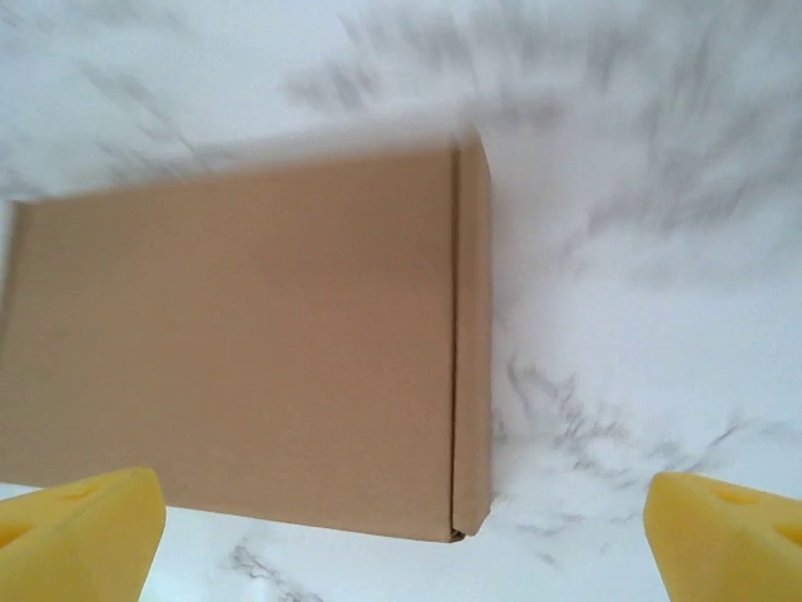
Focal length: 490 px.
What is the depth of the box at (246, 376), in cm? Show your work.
Real span: about 16.1 cm
Edges: (246, 168), (246, 514)
Span in the image = 514 - 168 = 346 px
Distance from the camera = focal length * real span / span in the image = 490 * 16.1 / 346 = 22.8 cm
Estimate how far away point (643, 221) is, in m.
0.22
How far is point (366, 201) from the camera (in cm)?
21.7
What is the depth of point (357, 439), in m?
0.20
